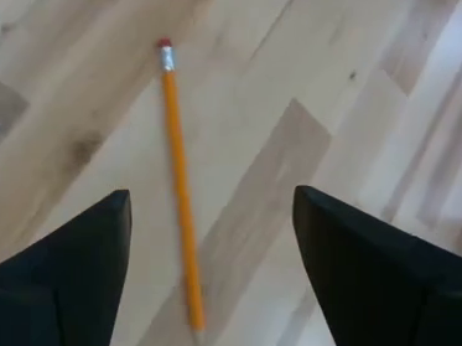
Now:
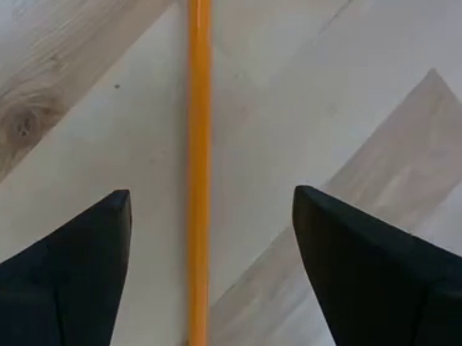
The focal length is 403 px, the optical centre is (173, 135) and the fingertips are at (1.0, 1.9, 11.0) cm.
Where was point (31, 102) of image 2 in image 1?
[84, 138]
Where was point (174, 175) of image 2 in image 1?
[165, 173]
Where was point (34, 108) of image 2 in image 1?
[86, 141]
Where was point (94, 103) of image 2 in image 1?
[119, 135]
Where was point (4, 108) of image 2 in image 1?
[69, 143]
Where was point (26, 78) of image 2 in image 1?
[80, 125]
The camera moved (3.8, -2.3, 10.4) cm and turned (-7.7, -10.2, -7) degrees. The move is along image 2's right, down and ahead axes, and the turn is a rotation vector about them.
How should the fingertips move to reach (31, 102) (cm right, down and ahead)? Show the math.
In image 1: (84, 138)
Lens distortion: small
Corrected for the turn = (84, 138) rotated by (7.7, 10.2, 7) degrees = (160, 78)
Disparity in x = 160 - 31 = 129 px
Pixels from centre = 160 - 173 = -13 px
Depth = (focal length × move right - pixels from centre × move ahead) / disparity = (403 × 3.8 - (-13) × 10.4) / 129 = (1531.4 - (-135.2)) / 129 = 1666.6 / 129 = 12.9 cm
Right of the camera = (x - centre x) × depth / focal length = (31 - 173) × 12.9 / 403 = -4.5 cm
Down from the camera = (y - centre y) × depth / focal length = (102 - 135) × 12.9 / 403 = -1.1 cm
From the fingertips = (right, down, depth) - fingertips = (-4.5, -1.1, 12.9) - (1.0, 1.9, 11.0) = (-5.5, -3.0, 1.9) cm
Between the fingers? no
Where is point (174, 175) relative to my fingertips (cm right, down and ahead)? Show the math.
In image 1: (165, 173)
Lens distortion: small
Corrected for the turn = (165, 173) rotated by (7.7, 10.2, 7) degrees = (236, 122)
Disparity in x = 236 - 174 = 62 px
Pixels from centre = 236 - 173 = 63 px
Depth = (focal length × move right - pixels from centre × move ahead) / disparity = (403 × 3.8 - 63 × 10.4) / 62 = (1531.4 - 655.2) / 62 = 876.2 / 62 = 14.1 cm
Right of the camera = (x - centre x) × depth / focal length = (174 - 173) × 14.1 / 403 = 0.0 cm
Down from the camera = (y - centre y) × depth / focal length = (175 - 135) × 14.1 / 403 = 1.4 cm
From the fingertips = (right, down, depth) - fingertips = (0.0, 1.4, 14.1) - (1.0, 1.9, 11.0) = (-1.0, -0.5, 3.1) cm
Between the fingers? no
